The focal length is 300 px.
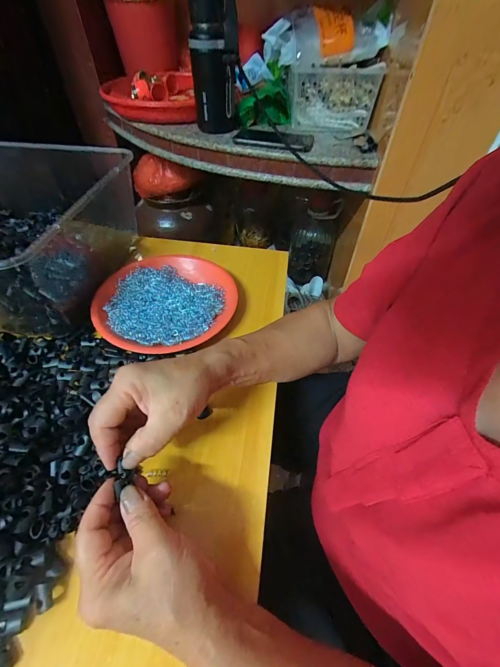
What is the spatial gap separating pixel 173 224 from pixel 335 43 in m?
0.668

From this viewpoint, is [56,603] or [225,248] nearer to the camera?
[56,603]

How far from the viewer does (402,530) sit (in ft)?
0.639

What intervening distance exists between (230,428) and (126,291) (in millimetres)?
244

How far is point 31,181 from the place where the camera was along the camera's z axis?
1.805 ft

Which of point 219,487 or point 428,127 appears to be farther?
point 428,127

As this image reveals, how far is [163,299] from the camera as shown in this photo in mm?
412

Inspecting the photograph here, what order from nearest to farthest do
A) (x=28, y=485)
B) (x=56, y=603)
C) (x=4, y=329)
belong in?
(x=56, y=603) < (x=28, y=485) < (x=4, y=329)

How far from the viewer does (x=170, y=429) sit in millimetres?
226

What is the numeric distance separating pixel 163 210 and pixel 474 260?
3.333ft

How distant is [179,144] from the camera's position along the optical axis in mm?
725

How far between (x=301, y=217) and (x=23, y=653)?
1.255 m

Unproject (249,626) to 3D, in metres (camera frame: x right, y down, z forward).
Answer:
(0.000, 0.194, 0.200)

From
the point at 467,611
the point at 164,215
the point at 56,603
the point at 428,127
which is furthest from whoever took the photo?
the point at 164,215

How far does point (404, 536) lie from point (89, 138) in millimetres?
1146

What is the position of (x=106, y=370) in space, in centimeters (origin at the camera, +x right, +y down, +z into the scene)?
(-17.1, 4.4, 35.9)

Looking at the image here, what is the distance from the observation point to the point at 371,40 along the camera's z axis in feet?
2.293

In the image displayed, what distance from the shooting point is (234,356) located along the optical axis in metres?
0.284

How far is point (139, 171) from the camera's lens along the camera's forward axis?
3.145ft

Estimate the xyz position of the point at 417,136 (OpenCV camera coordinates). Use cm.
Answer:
(29.8, -34.9, 53.4)

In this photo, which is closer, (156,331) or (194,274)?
(156,331)

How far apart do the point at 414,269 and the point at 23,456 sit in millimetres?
377

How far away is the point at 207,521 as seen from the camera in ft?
0.892
